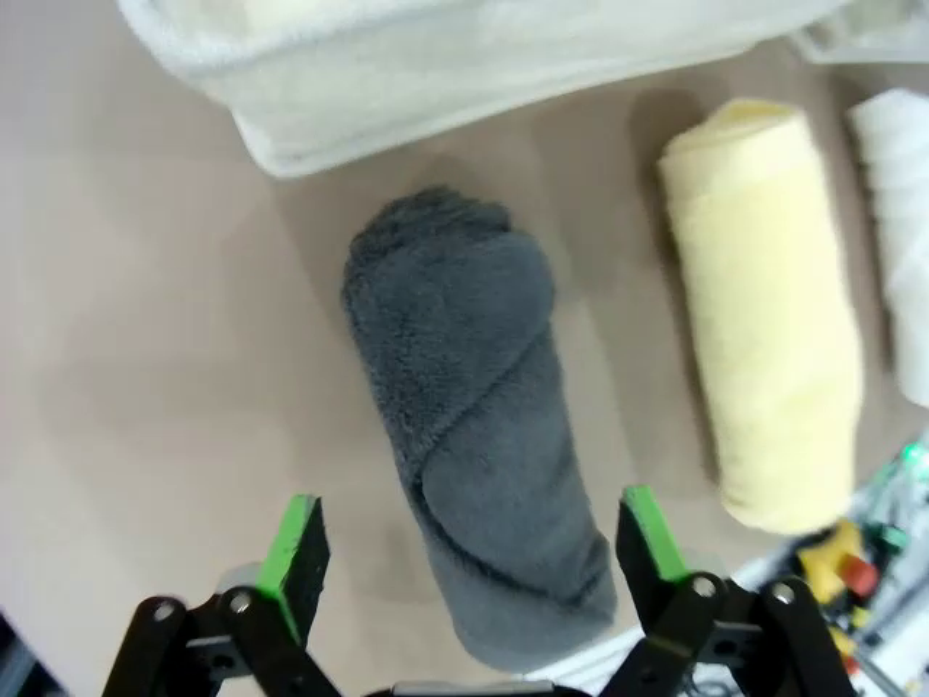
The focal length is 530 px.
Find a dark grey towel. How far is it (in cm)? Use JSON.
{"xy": [465, 421], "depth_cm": 17.6}
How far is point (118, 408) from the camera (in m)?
0.22
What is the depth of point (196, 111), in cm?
20.0
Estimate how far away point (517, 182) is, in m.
0.23
